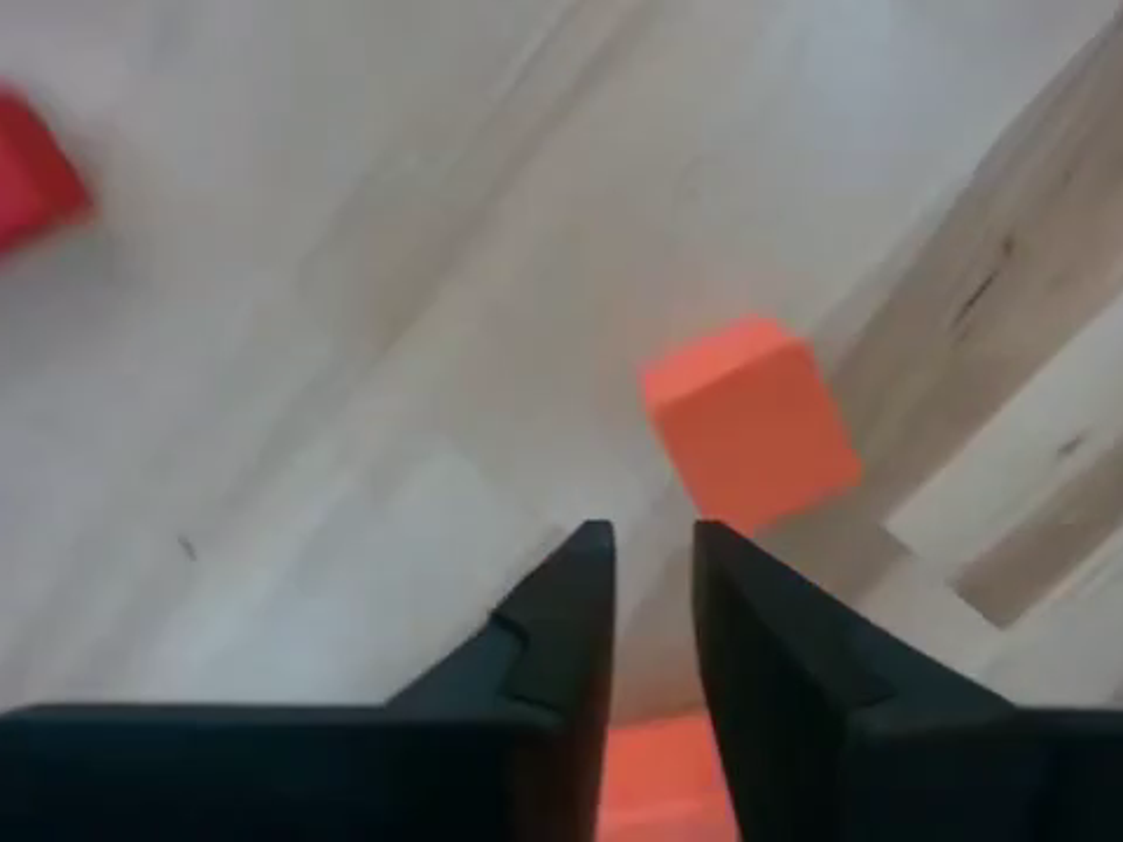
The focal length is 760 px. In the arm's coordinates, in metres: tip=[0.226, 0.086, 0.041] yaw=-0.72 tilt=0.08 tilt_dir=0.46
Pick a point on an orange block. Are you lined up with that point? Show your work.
Orange block: pixel (742, 408)
Spot straight below the gripper: (634, 443)
Error right in the image ≈ 0.017 m
Error up in the image ≈ 0.015 m
Image right, in the arm's axes = (cos(yaw), sin(yaw)) = (cos(-0.72), sin(-0.72)) = (0.752, -0.659)
Image up, in the arm's axes = (-sin(yaw), cos(yaw)) = (0.659, 0.752)
Move = error right × image right + error up × image up = 0.017 × (0.752, -0.659) + 0.015 × (0.659, 0.752) = (0.023, 0.000) m
Target = tip + move = (0.226, 0.086) + (0.023, 0.000) = (0.249, 0.086) m
Length of the move = √(0.023² + 0.000²) = 0.023 m
Lined up (within 0.02 m)? 0.023 ≥ 0.02, so no
